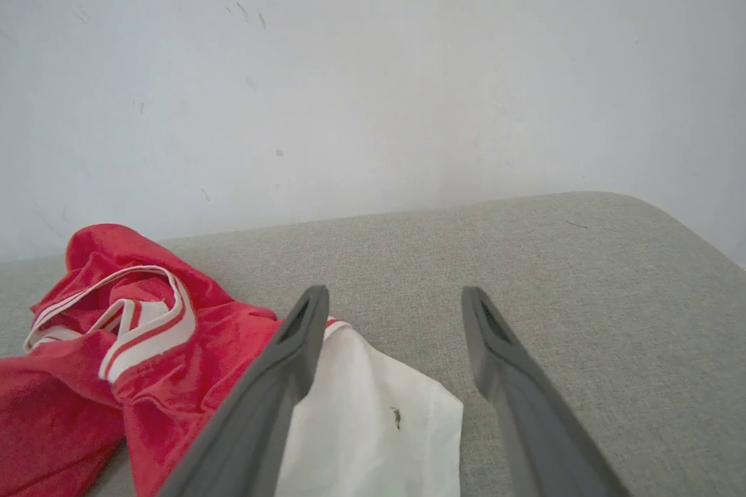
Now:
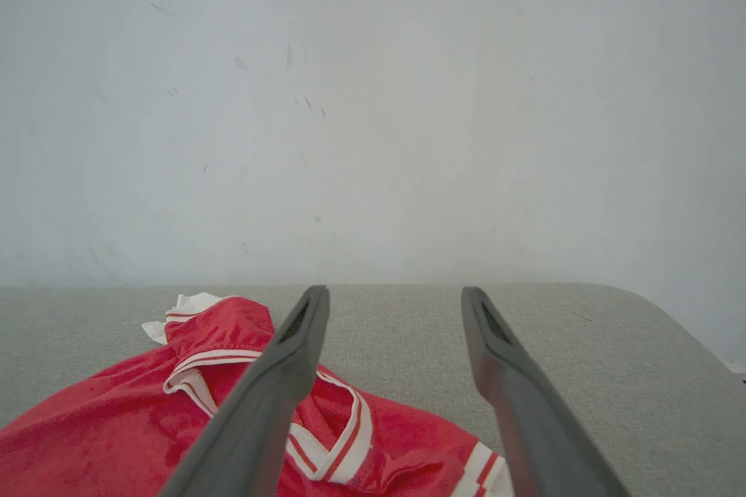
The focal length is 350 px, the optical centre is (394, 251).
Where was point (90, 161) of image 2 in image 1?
[13, 116]
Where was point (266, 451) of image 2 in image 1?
on the gripper
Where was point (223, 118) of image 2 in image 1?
[147, 43]
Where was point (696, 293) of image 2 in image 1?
[696, 193]
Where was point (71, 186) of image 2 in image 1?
[1, 148]
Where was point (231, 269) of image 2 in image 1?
[197, 220]
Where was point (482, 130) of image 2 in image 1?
[452, 23]
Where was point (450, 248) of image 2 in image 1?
[430, 170]
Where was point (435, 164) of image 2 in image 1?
[402, 72]
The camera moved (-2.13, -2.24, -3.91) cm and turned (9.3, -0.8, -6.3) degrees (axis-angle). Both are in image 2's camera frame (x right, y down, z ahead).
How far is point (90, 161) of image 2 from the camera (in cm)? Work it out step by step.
Same point in image 1: (13, 116)
Lens distortion: too large to triangulate
Depth ~ 49.2 cm
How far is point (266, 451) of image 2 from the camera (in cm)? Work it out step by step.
Same point in image 1: it moves with the camera, so can't triangulate
Depth ~ 6.5 cm
